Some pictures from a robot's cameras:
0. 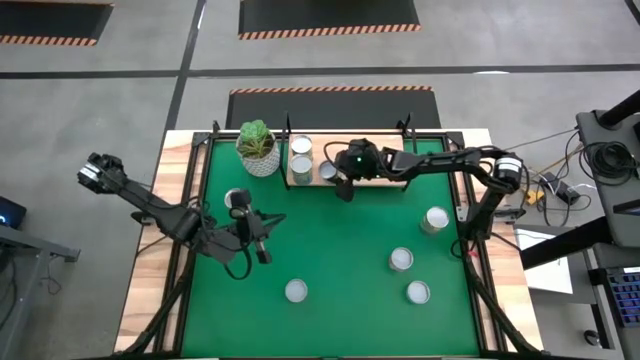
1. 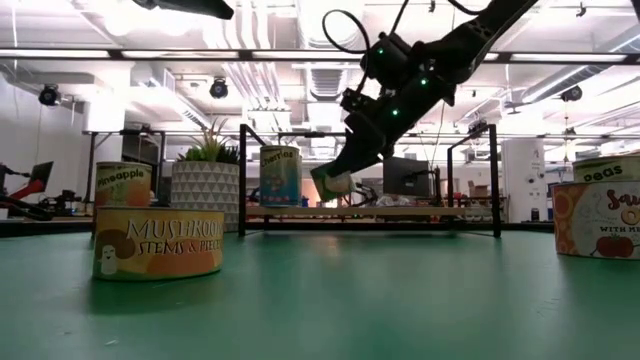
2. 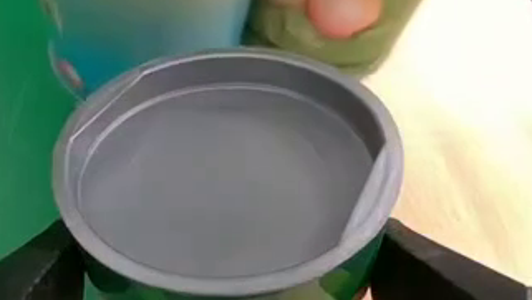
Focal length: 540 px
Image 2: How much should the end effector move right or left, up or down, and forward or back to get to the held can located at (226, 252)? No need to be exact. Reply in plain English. 0 centimeters left, 1 centimeter up and 1 centimeter back in the gripper frame.
